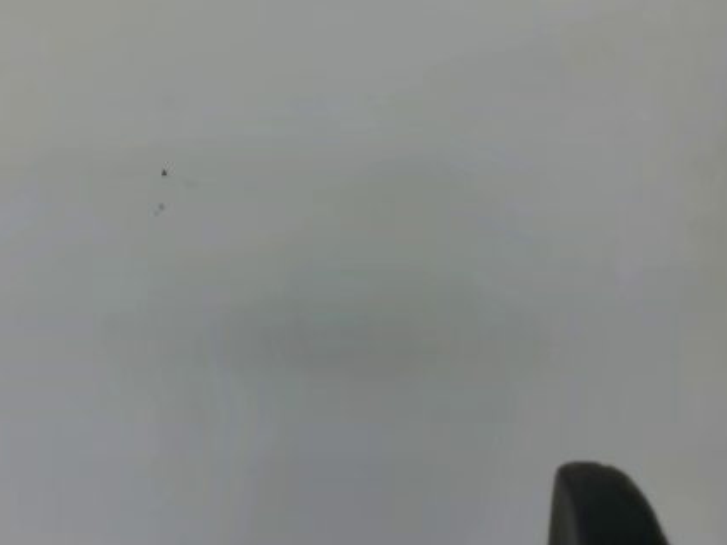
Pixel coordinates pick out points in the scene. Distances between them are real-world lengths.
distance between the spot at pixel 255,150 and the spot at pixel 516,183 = 13.8 cm
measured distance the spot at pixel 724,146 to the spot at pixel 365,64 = 19.4 cm
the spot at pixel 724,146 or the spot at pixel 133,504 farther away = The spot at pixel 724,146
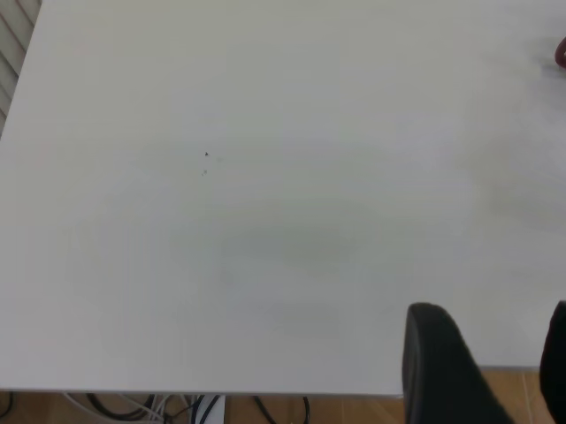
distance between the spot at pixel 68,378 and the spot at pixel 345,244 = 26.4 cm
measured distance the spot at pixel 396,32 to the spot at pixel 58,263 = 43.6 cm
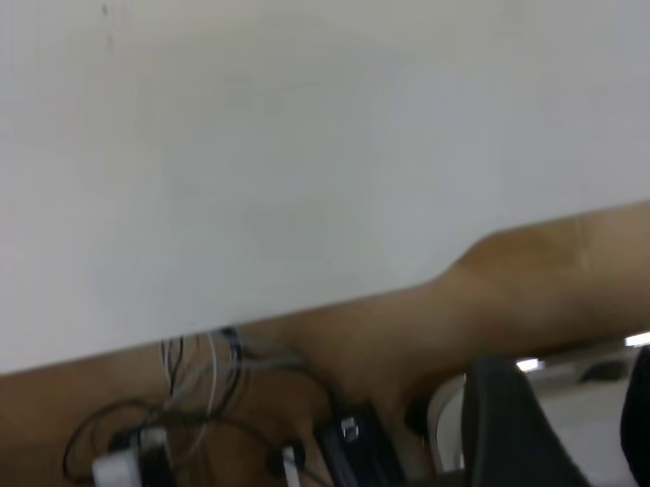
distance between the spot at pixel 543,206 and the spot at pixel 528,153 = 3.8 cm
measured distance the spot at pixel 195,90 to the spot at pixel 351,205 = 13.7 cm
